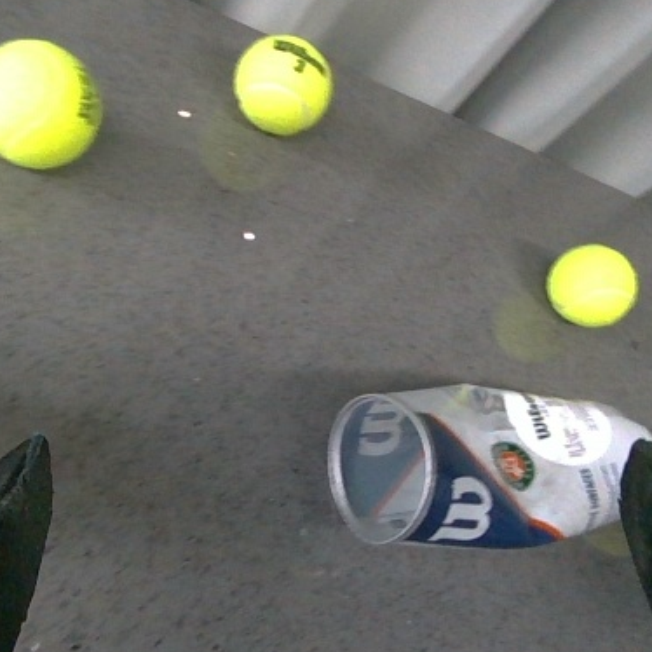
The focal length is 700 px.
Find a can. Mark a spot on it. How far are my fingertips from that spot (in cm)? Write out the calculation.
Where the fingertips would meet: at (327, 468), depth: about 10.2 cm
Can: at (459, 464), depth: about 31.3 cm
Forward = object depth - fingertip depth = 31.3 - 10.2 = 21.1 cm
Right of the fingertips: about 7.8 cm
Down from the fingertips: about 4.3 cm
Total distance = sqrt(forward^2 + right^2 + down^2) = sqrt(21.1^2 + 7.8^2 + 4.3^2) = 22.9 cm
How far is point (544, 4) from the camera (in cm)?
57.0
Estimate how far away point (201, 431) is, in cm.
35.7
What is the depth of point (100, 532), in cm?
30.9
